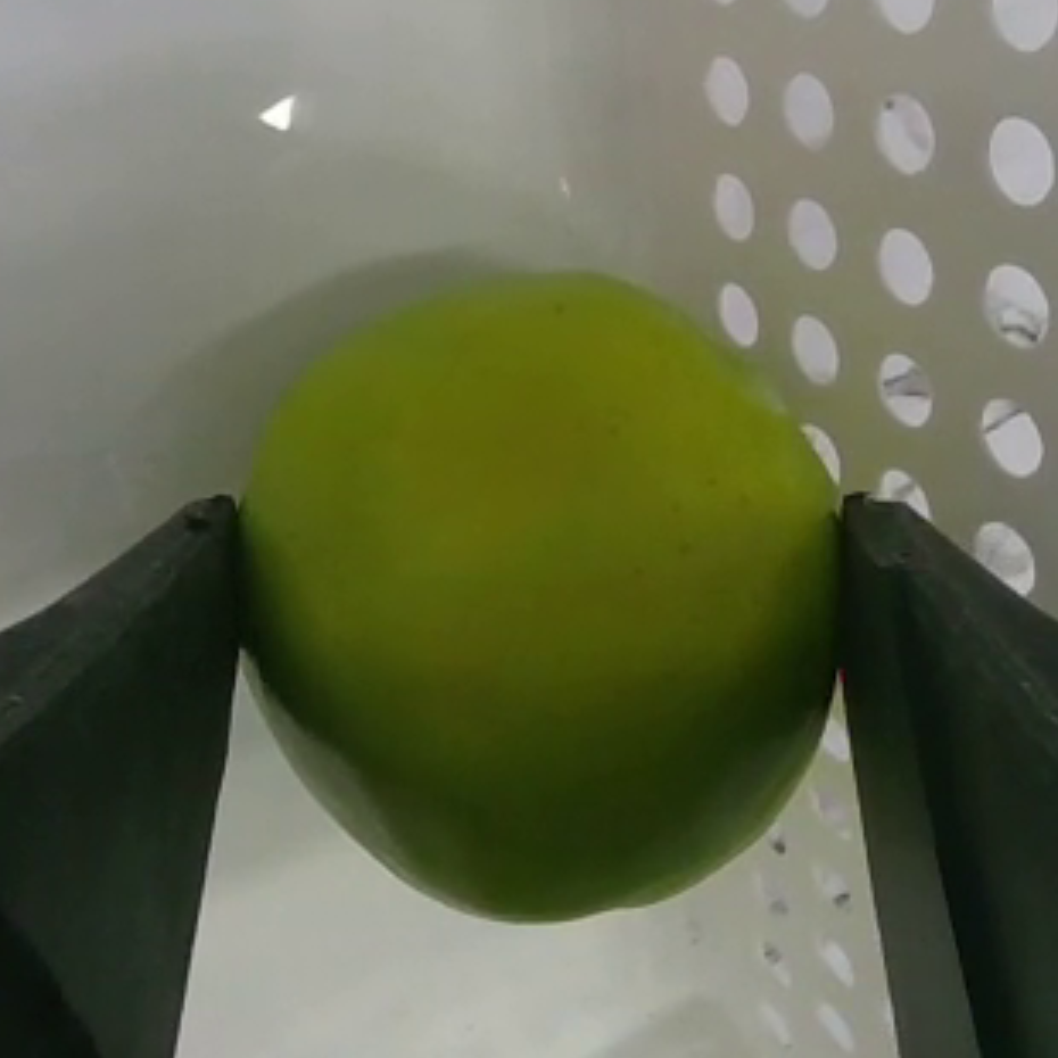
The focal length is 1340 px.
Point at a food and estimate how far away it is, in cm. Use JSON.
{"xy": [544, 523], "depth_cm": 12.7}
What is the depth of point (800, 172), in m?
0.16
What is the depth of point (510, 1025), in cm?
22.7
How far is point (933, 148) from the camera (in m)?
0.14
